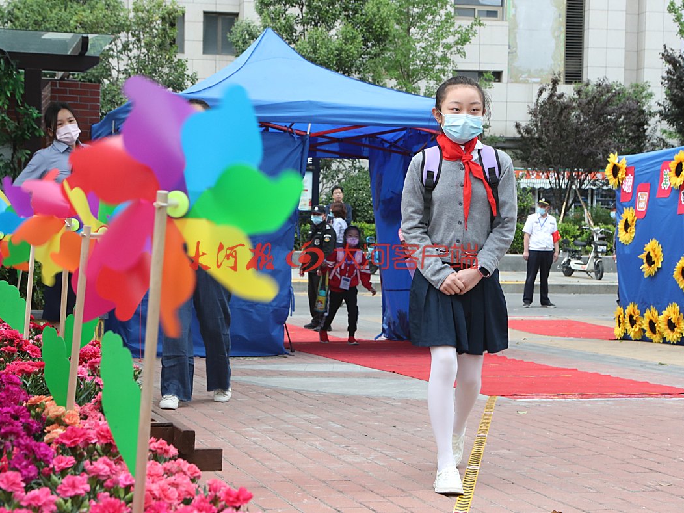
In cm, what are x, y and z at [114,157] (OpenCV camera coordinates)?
(-57, -25, 262)

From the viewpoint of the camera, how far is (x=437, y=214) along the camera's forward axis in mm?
4691

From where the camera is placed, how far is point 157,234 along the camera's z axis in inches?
100.0

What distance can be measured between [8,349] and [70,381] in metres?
1.42

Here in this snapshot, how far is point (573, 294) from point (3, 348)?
683 inches

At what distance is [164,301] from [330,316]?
30.6 ft

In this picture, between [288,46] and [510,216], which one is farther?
[288,46]

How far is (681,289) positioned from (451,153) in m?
7.30

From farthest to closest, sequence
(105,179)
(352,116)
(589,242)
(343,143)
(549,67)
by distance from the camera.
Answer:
(549,67)
(589,242)
(343,143)
(352,116)
(105,179)

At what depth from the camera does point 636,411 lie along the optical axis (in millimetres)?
6797

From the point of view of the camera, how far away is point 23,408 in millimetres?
3636

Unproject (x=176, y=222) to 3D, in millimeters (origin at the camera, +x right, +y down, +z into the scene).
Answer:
(-424, -87, 2696)

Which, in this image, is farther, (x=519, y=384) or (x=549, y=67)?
(x=549, y=67)

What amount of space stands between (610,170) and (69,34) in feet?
20.4

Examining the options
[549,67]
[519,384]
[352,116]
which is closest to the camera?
[519,384]

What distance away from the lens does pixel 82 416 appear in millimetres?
3852

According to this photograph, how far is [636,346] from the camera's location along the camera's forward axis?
11589 mm

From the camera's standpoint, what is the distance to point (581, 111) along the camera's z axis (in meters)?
33.7

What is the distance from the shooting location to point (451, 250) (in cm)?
461

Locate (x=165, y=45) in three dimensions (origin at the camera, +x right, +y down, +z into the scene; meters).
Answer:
(-4.87, -5.81, 29.01)

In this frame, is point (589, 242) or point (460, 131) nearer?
point (460, 131)

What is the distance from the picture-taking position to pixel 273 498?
4.26m

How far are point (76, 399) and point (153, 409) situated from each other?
822 millimetres
